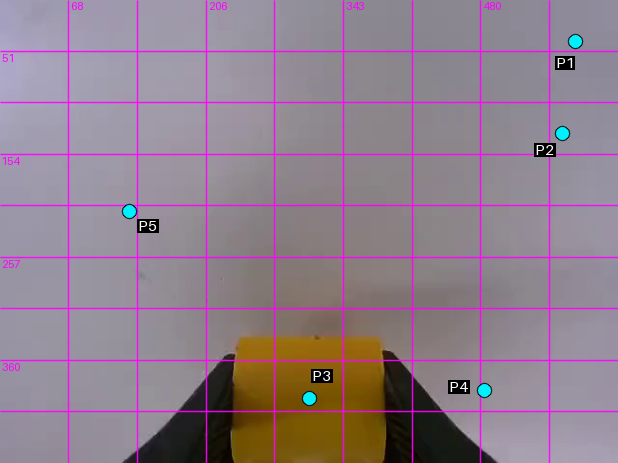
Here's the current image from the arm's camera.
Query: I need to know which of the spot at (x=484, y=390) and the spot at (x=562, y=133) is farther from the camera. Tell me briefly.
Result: The spot at (x=484, y=390), by depth.
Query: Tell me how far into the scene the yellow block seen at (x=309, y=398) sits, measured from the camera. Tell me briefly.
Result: It's 3.1 inches away.
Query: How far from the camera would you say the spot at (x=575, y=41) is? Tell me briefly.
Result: About 3.1 inches from the camera.
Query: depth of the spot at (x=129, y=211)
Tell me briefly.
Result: Somewhere near 3.9 inches.
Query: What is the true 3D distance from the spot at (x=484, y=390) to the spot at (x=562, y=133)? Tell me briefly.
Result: 3.2 inches or so.
